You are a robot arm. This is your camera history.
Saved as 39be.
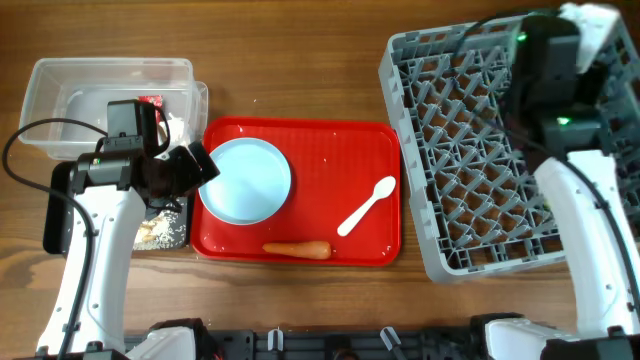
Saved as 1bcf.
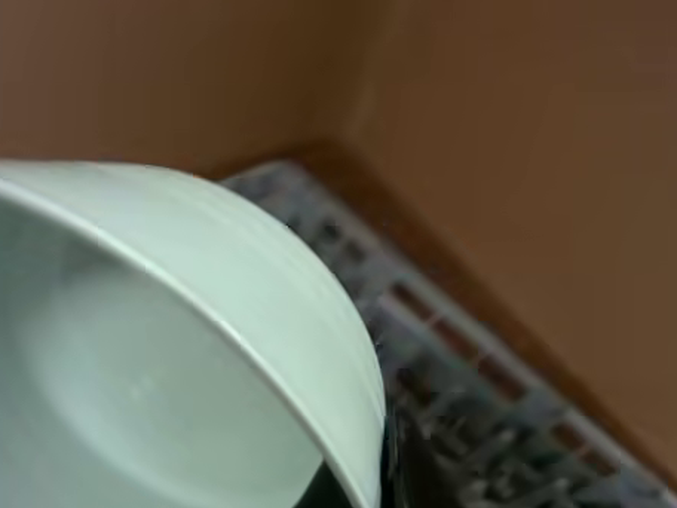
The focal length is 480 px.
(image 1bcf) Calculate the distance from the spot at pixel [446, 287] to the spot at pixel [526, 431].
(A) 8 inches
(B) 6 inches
(B)
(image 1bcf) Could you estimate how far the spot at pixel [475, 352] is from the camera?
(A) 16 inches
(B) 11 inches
(A)
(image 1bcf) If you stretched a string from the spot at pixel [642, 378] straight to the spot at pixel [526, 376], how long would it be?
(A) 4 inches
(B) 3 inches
(A)
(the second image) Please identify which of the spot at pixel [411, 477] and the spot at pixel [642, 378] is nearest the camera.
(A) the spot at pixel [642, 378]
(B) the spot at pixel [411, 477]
(B)
